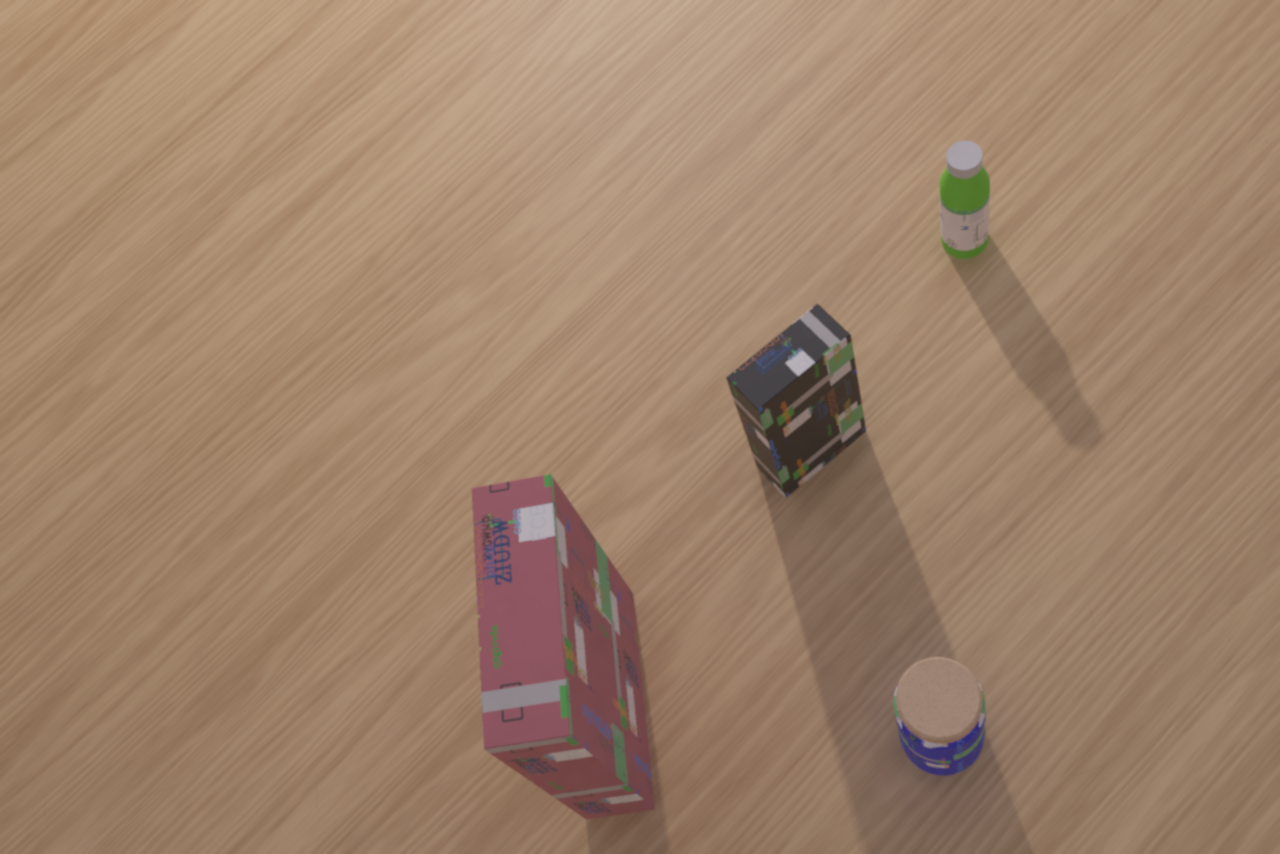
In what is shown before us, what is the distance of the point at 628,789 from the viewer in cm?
106.4

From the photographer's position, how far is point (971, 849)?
107.9 centimetres

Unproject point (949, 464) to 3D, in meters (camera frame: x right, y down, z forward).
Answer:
(0.271, 0.033, 1.216)

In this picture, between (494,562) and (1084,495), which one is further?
(1084,495)

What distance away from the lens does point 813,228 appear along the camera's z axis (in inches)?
53.03

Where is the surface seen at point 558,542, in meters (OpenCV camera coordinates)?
(-0.057, 0.081, 0.970)

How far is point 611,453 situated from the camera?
1.291m

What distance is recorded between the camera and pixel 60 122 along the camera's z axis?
5.336 ft

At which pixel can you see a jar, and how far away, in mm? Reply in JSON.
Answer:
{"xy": [940, 716], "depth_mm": 1005}

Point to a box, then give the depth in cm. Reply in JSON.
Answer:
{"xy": [558, 652], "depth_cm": 92.7}

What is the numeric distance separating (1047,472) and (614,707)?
0.431 meters

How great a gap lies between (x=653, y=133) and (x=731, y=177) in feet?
0.341

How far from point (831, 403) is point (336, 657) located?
1.653 feet

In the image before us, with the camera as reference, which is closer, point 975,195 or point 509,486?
point 509,486

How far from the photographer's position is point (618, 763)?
1034 mm

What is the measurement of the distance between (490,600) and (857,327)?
0.502 metres

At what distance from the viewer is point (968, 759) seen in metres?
1.072

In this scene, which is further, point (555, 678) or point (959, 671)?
point (959, 671)

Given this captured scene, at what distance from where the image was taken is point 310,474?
4.431ft
